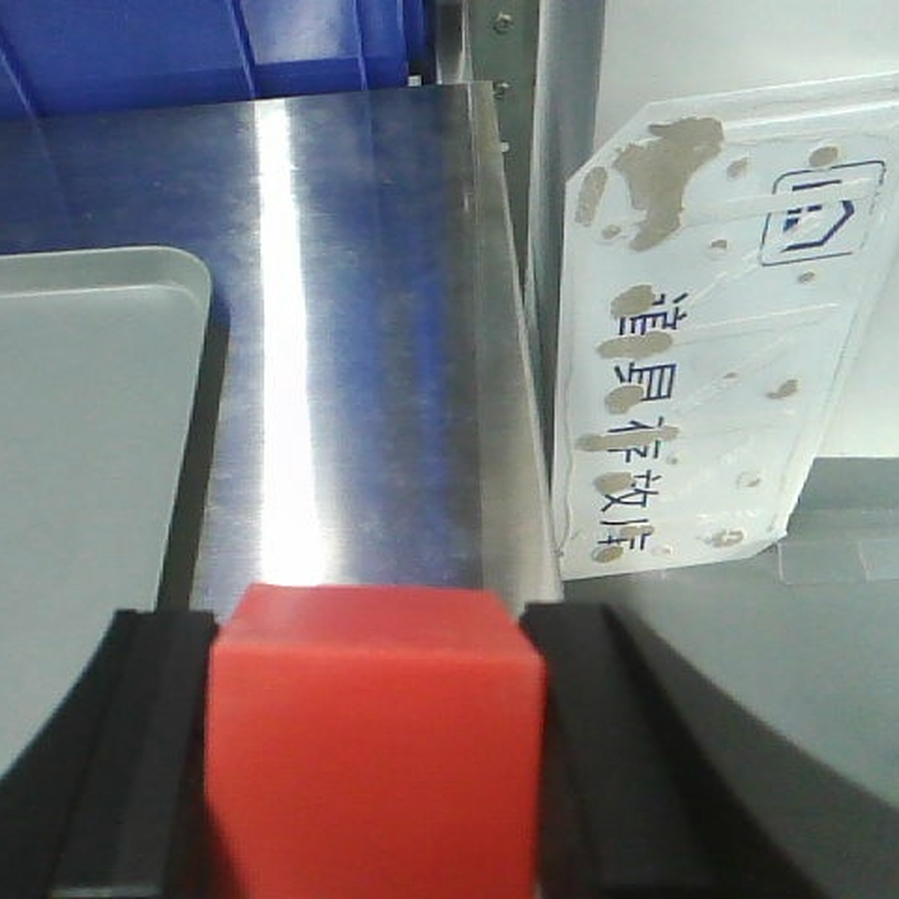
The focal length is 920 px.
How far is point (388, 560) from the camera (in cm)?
32.6
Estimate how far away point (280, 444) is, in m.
0.365
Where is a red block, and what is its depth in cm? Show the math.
Pixel: (373, 744)
Edges: (206, 741), (540, 741)
Apparent size = 540 - 206 = 334 px
True size ≈ 3.3 cm
Depth = focal length × true size / apparent size = 920 × 3.3 / 334 = 9.1 cm
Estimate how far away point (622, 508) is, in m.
1.095
